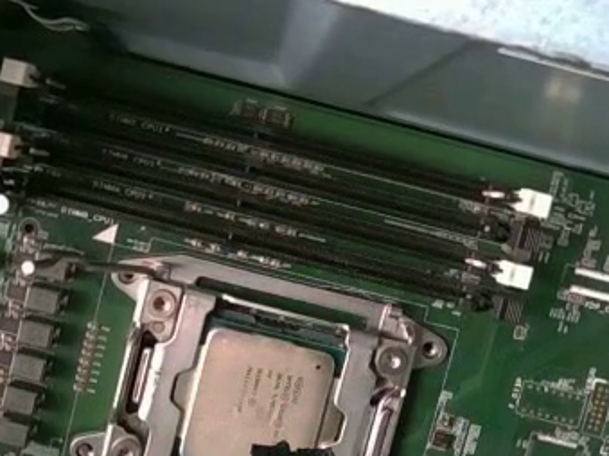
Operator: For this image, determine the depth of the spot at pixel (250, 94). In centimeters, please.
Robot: Around 20.9 centimeters
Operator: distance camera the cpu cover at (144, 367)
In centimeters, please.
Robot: Around 20.9 centimeters
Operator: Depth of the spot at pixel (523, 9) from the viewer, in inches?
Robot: Around 2.5 inches
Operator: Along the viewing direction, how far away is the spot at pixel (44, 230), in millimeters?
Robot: Around 208 millimeters
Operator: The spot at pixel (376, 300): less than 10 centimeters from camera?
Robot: No
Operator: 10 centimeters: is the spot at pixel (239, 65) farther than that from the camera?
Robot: Yes
